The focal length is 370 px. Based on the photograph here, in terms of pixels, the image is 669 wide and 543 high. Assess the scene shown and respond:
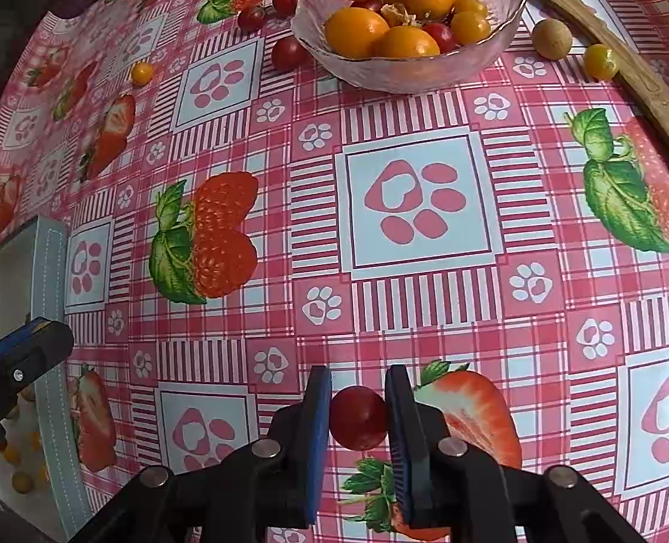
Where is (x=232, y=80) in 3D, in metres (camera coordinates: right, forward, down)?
(-0.075, 0.234, -0.138)

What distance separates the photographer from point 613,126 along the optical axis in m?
0.144

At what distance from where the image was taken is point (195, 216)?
0.712 feet

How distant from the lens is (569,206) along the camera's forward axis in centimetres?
14.7

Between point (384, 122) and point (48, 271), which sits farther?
point (48, 271)

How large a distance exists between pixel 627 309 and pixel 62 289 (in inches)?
15.46

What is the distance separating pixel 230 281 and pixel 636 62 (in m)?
0.274

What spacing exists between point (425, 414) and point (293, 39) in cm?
22.1

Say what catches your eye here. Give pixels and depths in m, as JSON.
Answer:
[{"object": "red cherry tomato", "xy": [357, 416], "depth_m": 0.106}]

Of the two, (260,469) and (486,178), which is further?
(486,178)

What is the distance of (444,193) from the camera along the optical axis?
16.9 cm

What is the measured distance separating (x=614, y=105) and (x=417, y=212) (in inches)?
5.25

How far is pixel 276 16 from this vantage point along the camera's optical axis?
0.237 metres

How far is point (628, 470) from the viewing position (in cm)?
11.3

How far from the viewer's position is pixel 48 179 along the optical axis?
12.26 inches

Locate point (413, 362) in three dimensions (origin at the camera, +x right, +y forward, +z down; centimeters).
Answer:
(3.5, 15.9, 4.1)

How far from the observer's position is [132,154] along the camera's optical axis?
256mm

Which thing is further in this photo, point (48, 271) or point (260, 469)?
point (48, 271)
